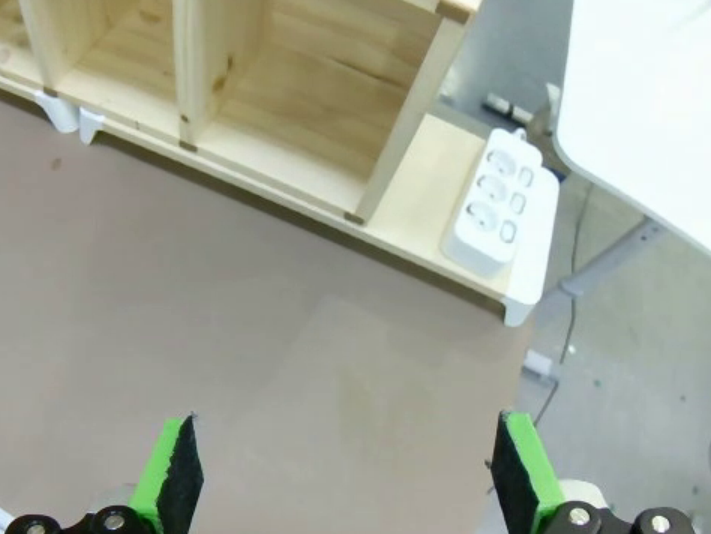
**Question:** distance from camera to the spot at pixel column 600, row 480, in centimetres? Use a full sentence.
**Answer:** The spot at pixel column 600, row 480 is at a depth of 151.5 cm.

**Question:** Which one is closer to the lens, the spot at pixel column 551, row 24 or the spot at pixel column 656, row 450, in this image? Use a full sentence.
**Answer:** For the spot at pixel column 551, row 24 versus the spot at pixel column 656, row 450, closer to the camera is the spot at pixel column 656, row 450.

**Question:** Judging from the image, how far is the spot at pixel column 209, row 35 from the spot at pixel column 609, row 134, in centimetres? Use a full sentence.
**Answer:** The spot at pixel column 209, row 35 and the spot at pixel column 609, row 134 sit about 68.0 cm from each other.

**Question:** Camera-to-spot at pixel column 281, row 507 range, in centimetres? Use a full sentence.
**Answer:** The spot at pixel column 281, row 507 is at a depth of 47.4 cm.

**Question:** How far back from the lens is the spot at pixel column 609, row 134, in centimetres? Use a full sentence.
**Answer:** The spot at pixel column 609, row 134 appears at a camera distance of 82.8 cm.

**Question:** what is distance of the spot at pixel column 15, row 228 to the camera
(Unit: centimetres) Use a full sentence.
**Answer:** The spot at pixel column 15, row 228 lies at roughly 52.0 cm from the camera.

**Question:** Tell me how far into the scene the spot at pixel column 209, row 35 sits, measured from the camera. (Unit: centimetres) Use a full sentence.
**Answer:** The z-distance from the camera to the spot at pixel column 209, row 35 is 43.5 cm.

